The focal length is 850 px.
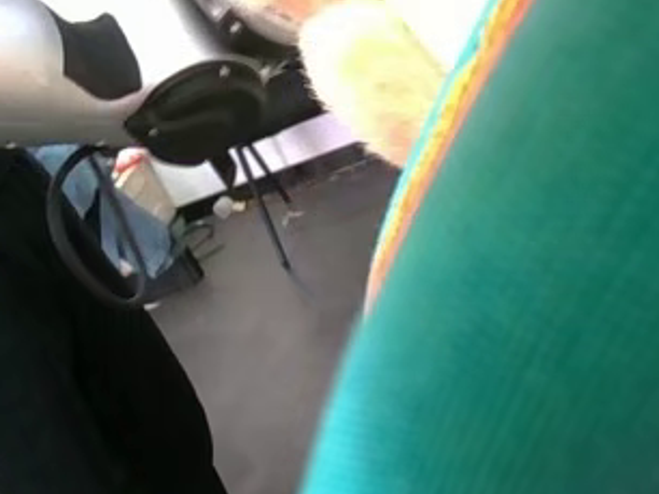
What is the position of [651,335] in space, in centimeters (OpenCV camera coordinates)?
(2.2, 0.6, 5.6)

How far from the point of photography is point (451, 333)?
0.193 feet

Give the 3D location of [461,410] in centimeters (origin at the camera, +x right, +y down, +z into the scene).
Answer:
(0.9, 1.1, 5.7)

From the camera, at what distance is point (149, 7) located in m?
0.401

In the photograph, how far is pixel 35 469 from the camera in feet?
2.850

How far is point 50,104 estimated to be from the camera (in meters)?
0.369

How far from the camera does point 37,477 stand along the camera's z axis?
34.31 inches

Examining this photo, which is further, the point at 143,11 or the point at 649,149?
the point at 143,11

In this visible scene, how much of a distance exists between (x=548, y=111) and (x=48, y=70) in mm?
340

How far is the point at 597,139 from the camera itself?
0.055 meters

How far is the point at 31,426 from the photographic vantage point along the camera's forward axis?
85.9 centimetres

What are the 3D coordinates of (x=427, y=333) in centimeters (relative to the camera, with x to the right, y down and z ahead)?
(0.7, 0.6, 5.9)

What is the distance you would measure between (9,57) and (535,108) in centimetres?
33.6

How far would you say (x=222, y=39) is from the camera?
400mm

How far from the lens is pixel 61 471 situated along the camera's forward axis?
0.883 m

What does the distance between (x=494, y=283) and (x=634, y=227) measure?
10 mm
